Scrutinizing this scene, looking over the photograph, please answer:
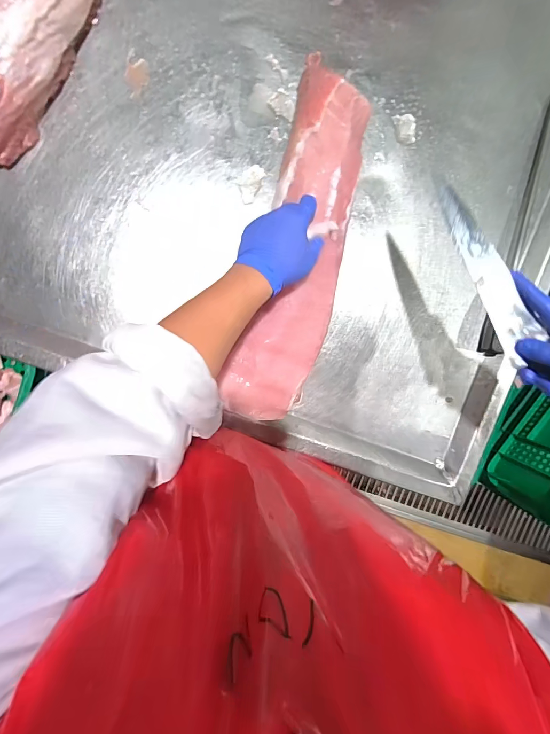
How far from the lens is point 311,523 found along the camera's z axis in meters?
0.27

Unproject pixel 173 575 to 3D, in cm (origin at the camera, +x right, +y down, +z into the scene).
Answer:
(-6.2, 12.7, 21.1)

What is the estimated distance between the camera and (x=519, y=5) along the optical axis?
61.5 centimetres

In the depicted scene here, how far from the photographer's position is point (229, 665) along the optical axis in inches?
6.62

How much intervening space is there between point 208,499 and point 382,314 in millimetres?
407

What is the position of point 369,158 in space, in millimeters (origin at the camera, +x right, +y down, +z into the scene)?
(147, -324, 541)

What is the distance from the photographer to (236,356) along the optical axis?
1.575ft

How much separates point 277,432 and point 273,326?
0.16 metres

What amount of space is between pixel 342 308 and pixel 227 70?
389 millimetres

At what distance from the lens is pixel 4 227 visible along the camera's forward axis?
0.50m

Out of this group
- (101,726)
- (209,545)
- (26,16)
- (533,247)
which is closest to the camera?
(101,726)

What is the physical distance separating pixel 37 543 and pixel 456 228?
1.564ft

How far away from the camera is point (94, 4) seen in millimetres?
493

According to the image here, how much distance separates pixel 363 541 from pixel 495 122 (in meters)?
0.66

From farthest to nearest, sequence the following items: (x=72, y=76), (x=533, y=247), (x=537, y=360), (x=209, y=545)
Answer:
(x=533, y=247) → (x=72, y=76) → (x=537, y=360) → (x=209, y=545)

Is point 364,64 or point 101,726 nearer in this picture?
point 101,726

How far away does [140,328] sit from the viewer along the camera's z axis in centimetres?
31.3

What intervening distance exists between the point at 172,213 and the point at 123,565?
0.47 metres

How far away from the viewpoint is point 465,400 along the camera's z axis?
1.897 feet

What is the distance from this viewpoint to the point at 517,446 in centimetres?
96.6

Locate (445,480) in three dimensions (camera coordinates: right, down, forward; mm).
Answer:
(281, 187, 573)

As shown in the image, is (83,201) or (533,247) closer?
(83,201)
